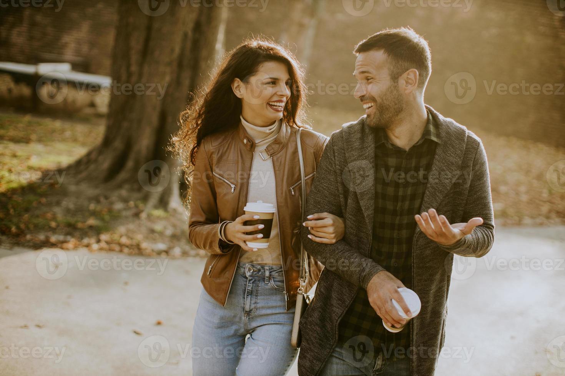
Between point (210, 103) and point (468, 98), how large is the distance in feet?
48.0

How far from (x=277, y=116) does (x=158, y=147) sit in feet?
13.8

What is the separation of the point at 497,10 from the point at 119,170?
44.6 feet

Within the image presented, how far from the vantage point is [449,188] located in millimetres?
2238

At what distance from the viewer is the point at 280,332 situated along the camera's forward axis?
8.02 feet

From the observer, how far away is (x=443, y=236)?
1.95m

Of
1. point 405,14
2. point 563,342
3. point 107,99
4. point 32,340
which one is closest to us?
point 32,340

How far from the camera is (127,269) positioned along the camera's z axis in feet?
16.5

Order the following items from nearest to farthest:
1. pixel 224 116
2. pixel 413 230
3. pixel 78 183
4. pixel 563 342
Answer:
pixel 413 230 < pixel 224 116 < pixel 563 342 < pixel 78 183

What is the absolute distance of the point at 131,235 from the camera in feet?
18.5

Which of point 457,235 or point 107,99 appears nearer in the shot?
point 457,235

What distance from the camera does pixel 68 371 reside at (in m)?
3.31

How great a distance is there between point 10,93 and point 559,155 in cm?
1513

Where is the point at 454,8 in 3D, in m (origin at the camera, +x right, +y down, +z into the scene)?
(5.69, -5.95, 14.98)

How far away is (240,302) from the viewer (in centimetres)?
247

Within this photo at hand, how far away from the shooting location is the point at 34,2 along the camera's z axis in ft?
51.2

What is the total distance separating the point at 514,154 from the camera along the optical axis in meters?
12.6

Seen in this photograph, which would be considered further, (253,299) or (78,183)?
(78,183)

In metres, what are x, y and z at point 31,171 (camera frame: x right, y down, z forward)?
(-3.75, -0.24, 6.76)

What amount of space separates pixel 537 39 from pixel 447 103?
326cm

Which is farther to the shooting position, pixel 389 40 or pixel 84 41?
pixel 84 41

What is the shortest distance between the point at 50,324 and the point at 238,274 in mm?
2256

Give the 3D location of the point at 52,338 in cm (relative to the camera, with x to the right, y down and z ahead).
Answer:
(-185, 121, 363)
